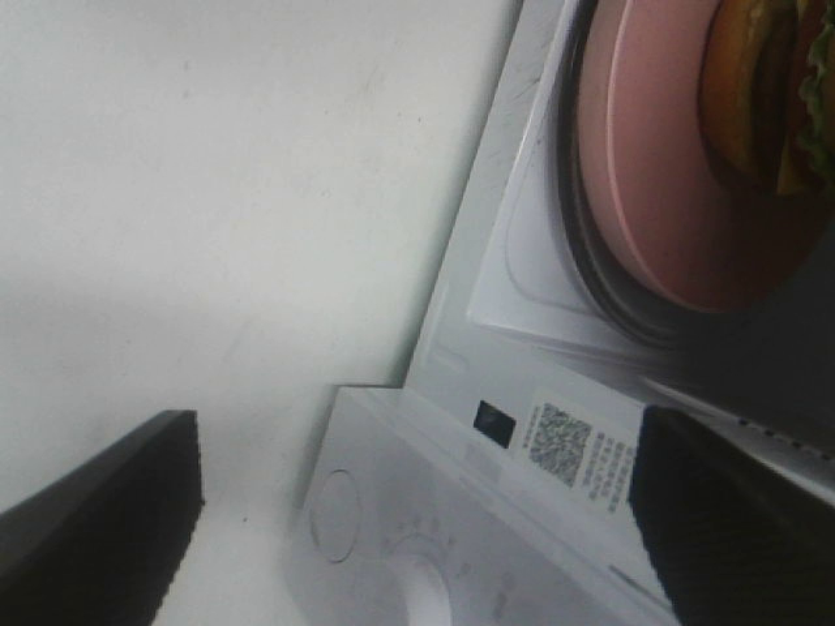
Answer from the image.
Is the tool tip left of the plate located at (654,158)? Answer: yes
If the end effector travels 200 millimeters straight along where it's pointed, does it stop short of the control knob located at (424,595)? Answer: no
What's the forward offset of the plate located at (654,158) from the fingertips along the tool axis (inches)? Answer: around 8.1 inches
